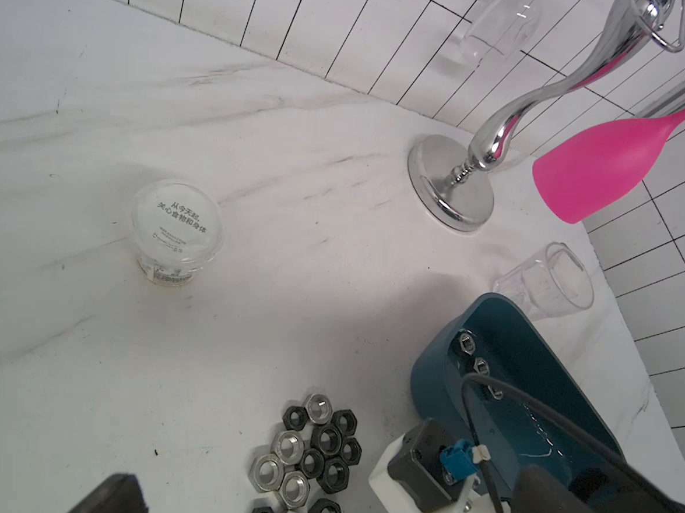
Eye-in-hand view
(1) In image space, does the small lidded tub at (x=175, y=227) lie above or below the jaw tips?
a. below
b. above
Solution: b. above
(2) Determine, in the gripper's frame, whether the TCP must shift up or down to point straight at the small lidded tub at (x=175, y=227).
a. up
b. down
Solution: b. down
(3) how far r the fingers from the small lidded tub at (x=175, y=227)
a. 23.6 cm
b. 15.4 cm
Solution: a. 23.6 cm
